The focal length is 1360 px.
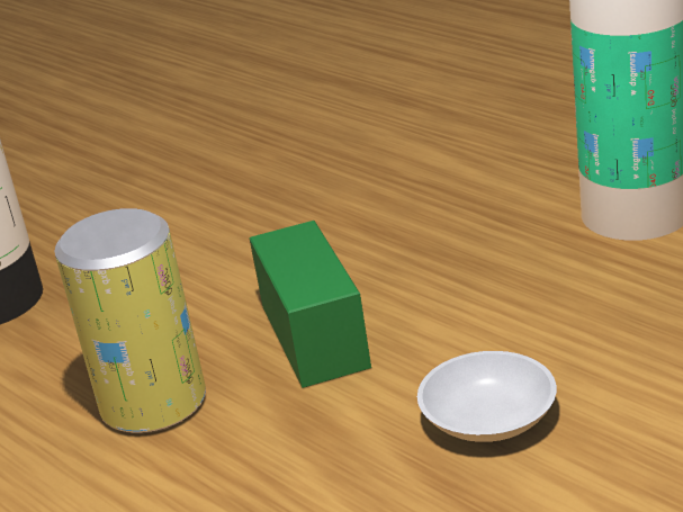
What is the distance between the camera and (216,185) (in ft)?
3.565

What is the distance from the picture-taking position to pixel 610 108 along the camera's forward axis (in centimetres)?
88.2

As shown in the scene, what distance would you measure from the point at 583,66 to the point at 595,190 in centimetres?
9.0

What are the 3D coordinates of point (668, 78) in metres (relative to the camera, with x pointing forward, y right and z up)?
(0.870, 0.211, 0.115)

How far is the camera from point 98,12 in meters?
1.490

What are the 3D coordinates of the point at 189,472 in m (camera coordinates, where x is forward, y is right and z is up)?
(0.776, -0.087, -0.123)

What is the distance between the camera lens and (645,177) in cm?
90.1

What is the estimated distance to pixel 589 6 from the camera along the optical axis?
855 millimetres

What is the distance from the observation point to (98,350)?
2.568 ft

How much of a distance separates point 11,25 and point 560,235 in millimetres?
789

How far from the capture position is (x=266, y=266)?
0.851 metres

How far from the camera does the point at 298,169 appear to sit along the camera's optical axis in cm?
109.1

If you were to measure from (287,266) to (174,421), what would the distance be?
11.9cm

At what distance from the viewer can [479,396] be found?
0.792 meters

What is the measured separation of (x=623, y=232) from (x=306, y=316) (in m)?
0.250

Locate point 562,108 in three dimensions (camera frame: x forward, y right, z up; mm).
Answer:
(1122, 183, 122)
